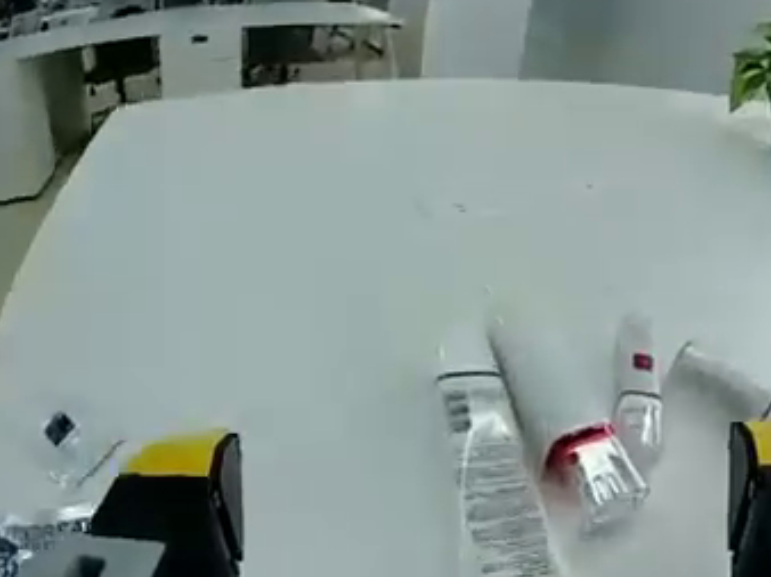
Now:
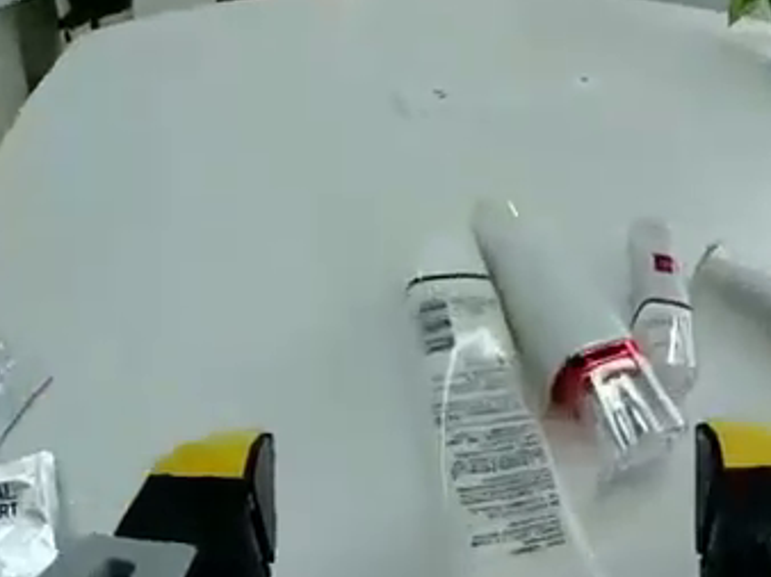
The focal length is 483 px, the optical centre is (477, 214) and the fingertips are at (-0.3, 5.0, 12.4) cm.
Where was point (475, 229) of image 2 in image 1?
[488, 332]
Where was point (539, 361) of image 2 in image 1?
[536, 439]
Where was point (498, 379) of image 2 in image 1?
[505, 452]
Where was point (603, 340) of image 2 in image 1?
[586, 424]
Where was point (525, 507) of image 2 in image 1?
[522, 545]
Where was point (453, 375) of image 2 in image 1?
[470, 448]
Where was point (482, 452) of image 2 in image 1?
[491, 505]
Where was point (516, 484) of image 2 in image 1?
[516, 528]
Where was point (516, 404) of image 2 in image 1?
[518, 471]
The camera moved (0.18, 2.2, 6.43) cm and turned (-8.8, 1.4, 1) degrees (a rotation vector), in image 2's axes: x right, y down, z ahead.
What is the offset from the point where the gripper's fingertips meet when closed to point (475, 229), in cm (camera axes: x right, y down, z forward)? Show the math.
Match in image 1: (488, 332)
Lens distortion: too large to triangulate
Depth ≈ 28.1 cm
Right of the camera = (x - centre x) × depth / focal length = (475 - 477) × 28.1 / 483 = -0.1 cm
Down from the camera = (y - centre y) × depth / focal length = (229 - 214) × 28.1 / 483 = 0.9 cm
Offset = (right, down, depth) - fingertips = (-0.1, 0.9, 28.1) - (-0.3, 5.0, 12.4) = (0.2, -4.1, 15.7) cm
Between the fingers? no
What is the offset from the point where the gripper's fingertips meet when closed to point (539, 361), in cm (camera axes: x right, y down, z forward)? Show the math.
Match in image 1: (536, 439)
Lens distortion: too large to triangulate
Depth ≈ 20.5 cm
Right of the camera ≈ 2.7 cm
Down from the camera ≈ 6.5 cm
Offset = (right, down, depth) - fingertips = (2.7, 6.5, 20.5) - (-0.3, 5.0, 12.4) = (3.0, 1.5, 8.1) cm
Between the fingers? no
